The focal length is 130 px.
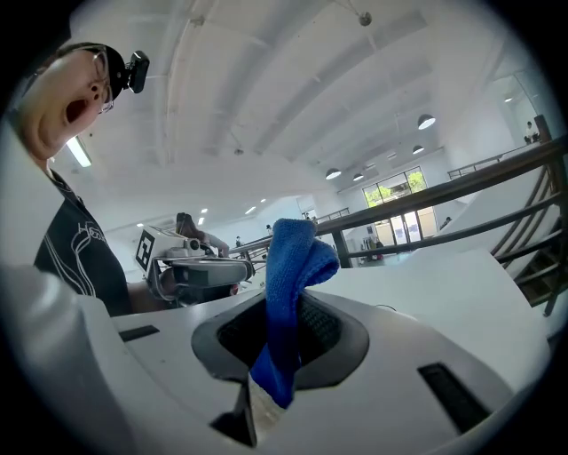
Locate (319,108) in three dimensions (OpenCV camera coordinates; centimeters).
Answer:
(106.9, -339.5, 308.3)

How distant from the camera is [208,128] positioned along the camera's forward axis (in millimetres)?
2718

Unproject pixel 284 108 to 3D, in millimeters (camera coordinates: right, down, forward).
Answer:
(43, -3170, 2949)

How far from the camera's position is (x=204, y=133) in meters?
2.819

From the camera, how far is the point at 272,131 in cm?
368.8

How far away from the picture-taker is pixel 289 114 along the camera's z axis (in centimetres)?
316.4

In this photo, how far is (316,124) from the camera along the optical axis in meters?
3.693

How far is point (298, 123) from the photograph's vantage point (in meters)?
3.551

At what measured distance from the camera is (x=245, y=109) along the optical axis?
263.9 centimetres

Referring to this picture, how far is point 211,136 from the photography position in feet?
9.873

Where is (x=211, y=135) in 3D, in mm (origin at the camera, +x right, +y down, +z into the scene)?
(-1920, -2459, 2984)

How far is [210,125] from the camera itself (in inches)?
105.32
